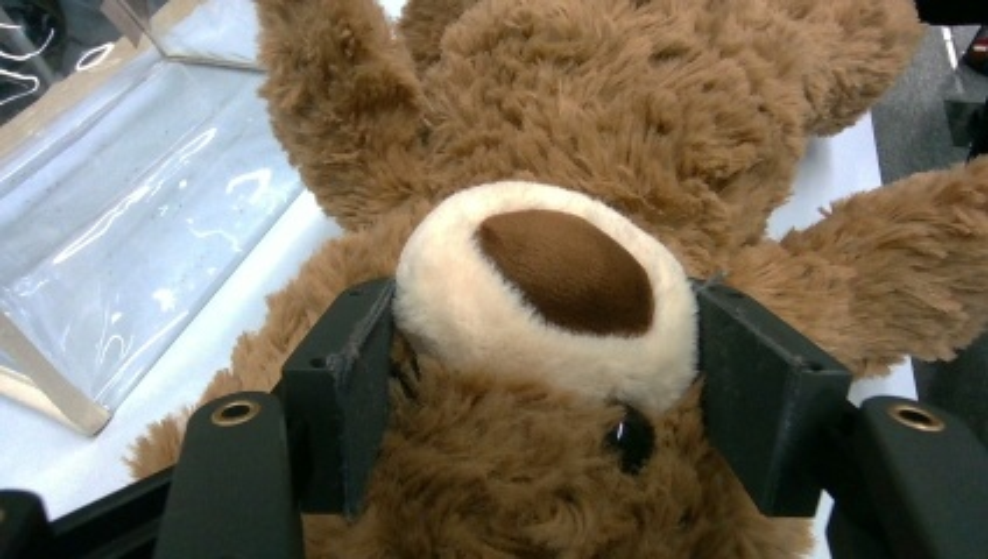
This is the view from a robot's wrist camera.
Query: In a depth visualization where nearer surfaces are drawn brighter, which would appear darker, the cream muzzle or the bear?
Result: the bear
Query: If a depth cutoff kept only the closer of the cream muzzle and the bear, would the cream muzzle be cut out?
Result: no
